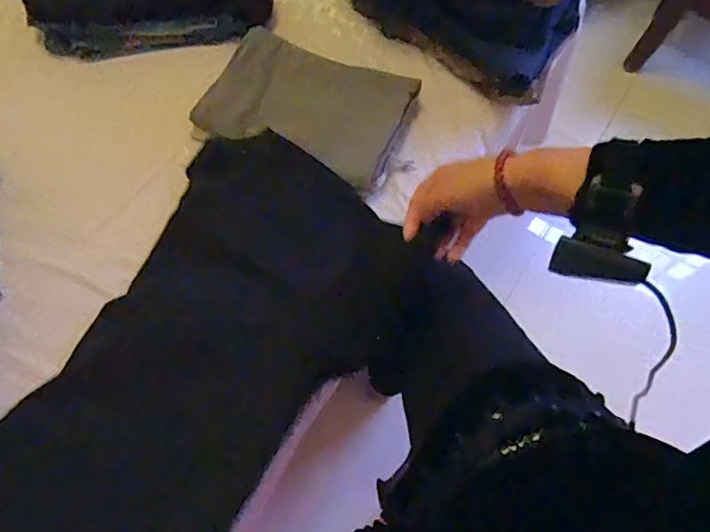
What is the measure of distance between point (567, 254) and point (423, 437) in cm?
22.0

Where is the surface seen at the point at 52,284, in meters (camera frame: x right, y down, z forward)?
(-0.346, 0.021, 0.612)

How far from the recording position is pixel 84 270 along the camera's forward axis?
0.62 meters

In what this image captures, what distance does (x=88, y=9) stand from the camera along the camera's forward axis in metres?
0.73

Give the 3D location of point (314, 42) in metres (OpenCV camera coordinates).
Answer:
(-0.061, -0.335, 0.800)

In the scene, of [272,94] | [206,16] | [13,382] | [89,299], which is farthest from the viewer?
[206,16]

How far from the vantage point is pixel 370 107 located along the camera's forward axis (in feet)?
2.27

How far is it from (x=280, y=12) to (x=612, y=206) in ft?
2.03

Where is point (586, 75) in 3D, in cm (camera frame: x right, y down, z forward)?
(81.0, -66.9, 187.4)

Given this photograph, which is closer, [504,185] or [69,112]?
[504,185]

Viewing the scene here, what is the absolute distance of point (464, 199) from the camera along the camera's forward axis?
46.6cm

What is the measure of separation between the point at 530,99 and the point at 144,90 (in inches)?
21.26

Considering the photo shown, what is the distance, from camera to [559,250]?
43.2 cm

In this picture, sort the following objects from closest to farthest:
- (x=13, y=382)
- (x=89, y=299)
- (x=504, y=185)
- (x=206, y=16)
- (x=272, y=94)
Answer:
1. (x=504, y=185)
2. (x=13, y=382)
3. (x=89, y=299)
4. (x=272, y=94)
5. (x=206, y=16)

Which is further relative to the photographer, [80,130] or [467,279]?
[80,130]

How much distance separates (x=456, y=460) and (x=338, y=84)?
1.563ft

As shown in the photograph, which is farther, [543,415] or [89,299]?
[89,299]

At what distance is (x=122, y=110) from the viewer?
0.73 metres

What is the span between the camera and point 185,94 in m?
0.72

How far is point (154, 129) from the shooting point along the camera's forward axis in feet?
2.33

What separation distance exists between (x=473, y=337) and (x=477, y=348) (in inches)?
0.57

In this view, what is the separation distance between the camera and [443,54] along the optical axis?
76.2cm

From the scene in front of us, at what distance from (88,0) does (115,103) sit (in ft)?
0.47
